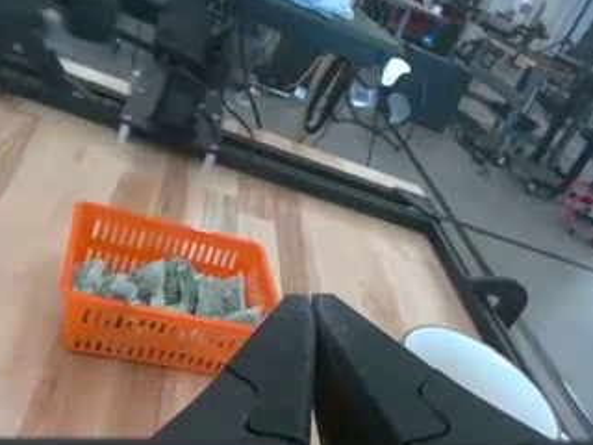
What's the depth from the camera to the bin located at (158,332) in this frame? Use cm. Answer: 38.9 cm.
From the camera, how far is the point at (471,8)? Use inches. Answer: 170.6 in.
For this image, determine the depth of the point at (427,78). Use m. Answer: 4.064 m.
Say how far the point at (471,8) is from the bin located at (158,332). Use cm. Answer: 445.3 cm.
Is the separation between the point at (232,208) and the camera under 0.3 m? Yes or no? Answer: No.
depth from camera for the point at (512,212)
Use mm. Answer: 4005 mm.
